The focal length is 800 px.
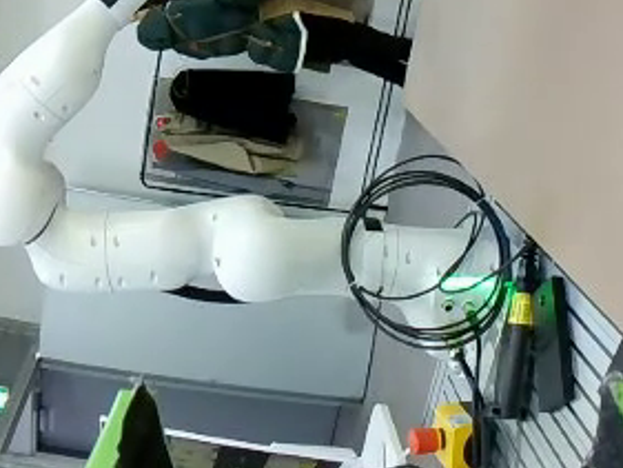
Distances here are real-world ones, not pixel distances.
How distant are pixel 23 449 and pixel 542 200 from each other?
4.543 metres

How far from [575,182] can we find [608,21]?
0.127 meters

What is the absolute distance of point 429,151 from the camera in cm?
395.6

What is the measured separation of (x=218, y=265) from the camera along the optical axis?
1.018m

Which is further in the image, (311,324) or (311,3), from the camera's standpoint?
(311,324)

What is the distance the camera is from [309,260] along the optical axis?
100.6 centimetres

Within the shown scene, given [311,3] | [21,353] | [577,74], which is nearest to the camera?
[577,74]

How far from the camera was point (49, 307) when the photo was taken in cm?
461.9

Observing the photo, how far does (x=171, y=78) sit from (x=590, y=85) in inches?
152.43

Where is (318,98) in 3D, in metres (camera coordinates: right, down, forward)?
(0.033, -0.738, 4.359)

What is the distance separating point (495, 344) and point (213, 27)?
114.83 inches

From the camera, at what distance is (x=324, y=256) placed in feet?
3.341

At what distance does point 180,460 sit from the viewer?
1.133 meters

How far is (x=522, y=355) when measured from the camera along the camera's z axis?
931mm

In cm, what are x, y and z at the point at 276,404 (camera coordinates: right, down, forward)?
(-22.3, 104.1, 483.3)

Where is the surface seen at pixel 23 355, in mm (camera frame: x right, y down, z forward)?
(-1757, 759, 4668)

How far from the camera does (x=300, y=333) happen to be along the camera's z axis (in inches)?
187.61

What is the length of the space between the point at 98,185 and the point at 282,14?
4.970 feet

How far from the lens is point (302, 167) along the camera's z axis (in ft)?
14.683

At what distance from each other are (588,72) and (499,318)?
474mm

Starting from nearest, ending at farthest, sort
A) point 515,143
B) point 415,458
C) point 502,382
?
point 515,143 → point 502,382 → point 415,458

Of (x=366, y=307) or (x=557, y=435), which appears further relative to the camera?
(x=366, y=307)

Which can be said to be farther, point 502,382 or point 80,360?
point 80,360
